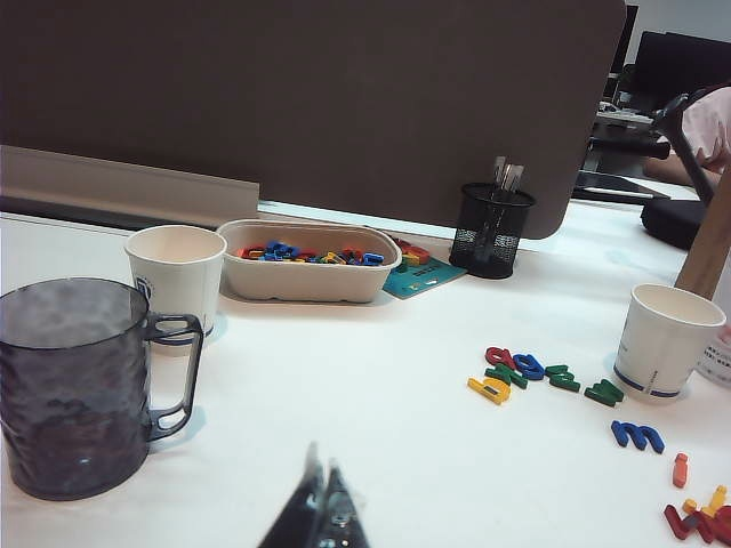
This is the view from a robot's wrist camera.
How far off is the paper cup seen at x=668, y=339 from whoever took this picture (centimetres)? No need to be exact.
Estimated at 41 centimetres.
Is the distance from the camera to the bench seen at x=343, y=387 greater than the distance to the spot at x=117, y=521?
yep
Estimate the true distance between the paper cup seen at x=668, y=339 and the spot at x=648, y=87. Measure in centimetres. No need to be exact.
396 centimetres
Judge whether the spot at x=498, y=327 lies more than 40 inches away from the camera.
nope
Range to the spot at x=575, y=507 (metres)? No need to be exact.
Around 0.33 metres.
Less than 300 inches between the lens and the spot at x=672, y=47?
yep
